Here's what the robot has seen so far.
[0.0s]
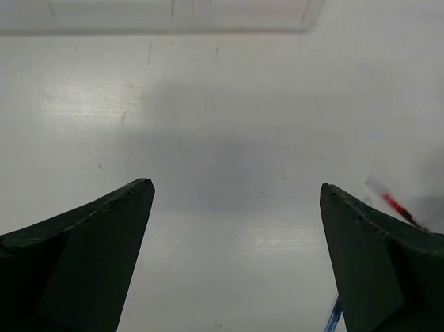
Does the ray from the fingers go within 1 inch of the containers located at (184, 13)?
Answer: nope
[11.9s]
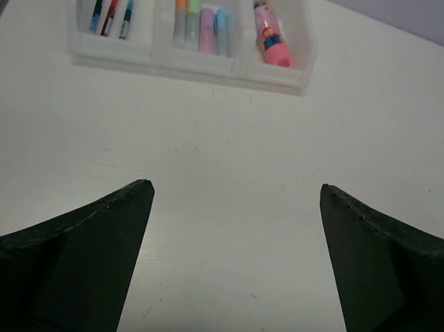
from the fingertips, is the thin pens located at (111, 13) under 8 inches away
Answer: nope
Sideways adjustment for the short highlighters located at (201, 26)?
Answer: 2.9 inches to the left
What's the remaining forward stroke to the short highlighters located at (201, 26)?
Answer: 16.1 inches
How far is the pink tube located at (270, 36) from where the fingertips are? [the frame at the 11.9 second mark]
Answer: 17.3 inches
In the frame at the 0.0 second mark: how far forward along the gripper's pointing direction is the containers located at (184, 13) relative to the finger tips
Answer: 7.0 inches
